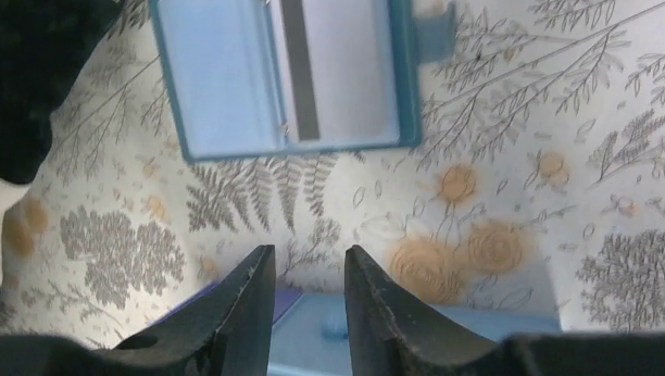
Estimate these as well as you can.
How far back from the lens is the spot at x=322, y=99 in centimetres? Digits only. 25.2
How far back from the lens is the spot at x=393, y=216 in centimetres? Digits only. 26.7
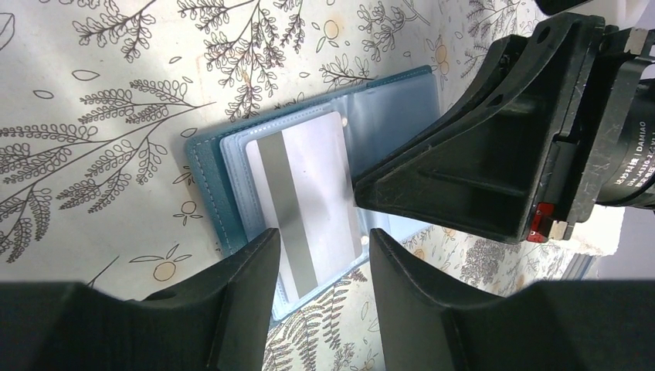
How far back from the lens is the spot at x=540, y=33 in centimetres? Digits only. 14.9
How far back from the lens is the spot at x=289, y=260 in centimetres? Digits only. 16.3
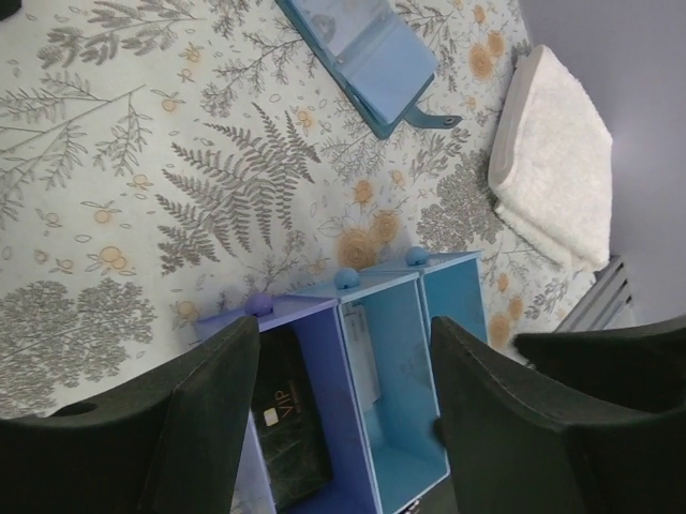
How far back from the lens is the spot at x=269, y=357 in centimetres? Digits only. 33.0
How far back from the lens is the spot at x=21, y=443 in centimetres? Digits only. 4.6
